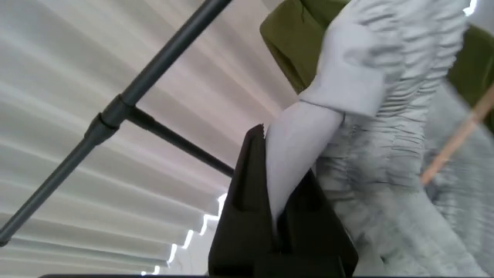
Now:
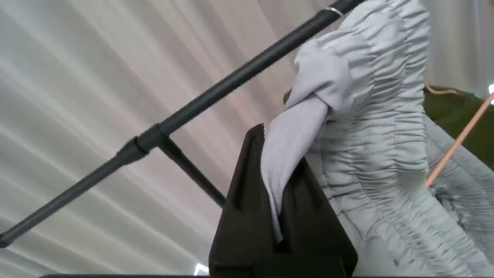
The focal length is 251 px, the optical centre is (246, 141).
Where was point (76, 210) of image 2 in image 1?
[68, 189]
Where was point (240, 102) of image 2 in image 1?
[210, 48]
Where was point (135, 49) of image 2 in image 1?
[77, 6]
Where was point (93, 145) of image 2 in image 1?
[64, 123]
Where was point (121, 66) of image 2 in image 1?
[67, 29]
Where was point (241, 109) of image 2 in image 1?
[214, 55]
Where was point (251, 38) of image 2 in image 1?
out of view
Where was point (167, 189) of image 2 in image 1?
[155, 152]
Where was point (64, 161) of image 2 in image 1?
[39, 145]
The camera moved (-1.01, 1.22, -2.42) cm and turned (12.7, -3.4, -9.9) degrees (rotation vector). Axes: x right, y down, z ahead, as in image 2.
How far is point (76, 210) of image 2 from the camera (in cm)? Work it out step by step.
Match in image 1: (68, 189)
Lens distortion: small
Corrected for the turn = (68, 189) rotated by (-12.7, 3.4, 9.9) degrees = (70, 215)
Shift in x = 70 - 76 = -6 px, too small to triangulate
Estimated depth ≈ 118.7 cm
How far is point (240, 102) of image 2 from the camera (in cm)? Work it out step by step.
Match in image 1: (210, 48)
Lens distortion: small
Corrected for the turn = (210, 48) rotated by (-12.7, 3.4, 9.9) degrees = (238, 104)
Shift in x = 238 - 240 = -2 px, too small to triangulate
Estimated depth ≈ 111.6 cm
